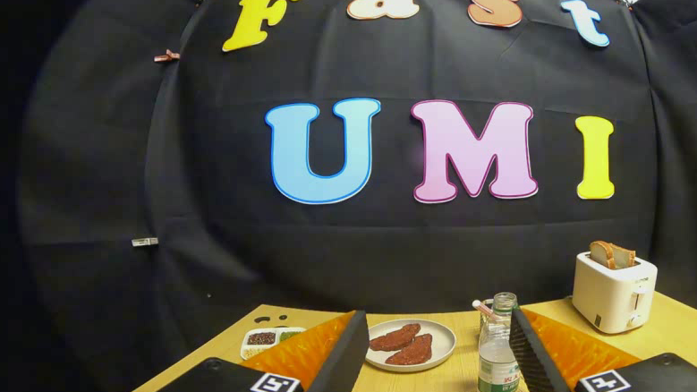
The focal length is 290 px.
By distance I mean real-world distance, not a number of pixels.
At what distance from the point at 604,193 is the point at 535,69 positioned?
1.623 ft

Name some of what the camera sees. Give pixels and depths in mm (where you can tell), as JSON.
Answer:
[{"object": "small snack tray", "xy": [259, 340], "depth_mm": 553}, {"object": "clear plastic bottle", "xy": [498, 362]}, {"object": "clear cup", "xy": [485, 316]}, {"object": "white plate", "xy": [437, 355], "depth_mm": 463}, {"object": "white toaster", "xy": [614, 291], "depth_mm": 342}]

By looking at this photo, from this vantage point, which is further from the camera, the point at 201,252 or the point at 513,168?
the point at 201,252

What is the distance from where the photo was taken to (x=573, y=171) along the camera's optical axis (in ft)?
2.112

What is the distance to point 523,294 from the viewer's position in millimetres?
664

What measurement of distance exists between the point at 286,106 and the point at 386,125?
0.958ft

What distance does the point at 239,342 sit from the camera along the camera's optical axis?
0.589m

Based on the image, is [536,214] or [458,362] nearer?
[458,362]

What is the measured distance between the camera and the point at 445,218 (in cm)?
70.7

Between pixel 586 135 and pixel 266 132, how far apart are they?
939mm

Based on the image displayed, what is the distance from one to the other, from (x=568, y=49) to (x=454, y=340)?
103.5 cm

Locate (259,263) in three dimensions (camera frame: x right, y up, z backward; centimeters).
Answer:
(-27.1, -21.7, -81.6)

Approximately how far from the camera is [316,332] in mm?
125

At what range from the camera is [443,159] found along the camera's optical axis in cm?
70.8

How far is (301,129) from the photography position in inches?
30.60

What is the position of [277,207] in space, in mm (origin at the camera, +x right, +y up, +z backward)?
(-197, -34, -793)

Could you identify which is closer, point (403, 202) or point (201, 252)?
point (403, 202)

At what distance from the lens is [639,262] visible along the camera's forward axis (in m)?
0.355
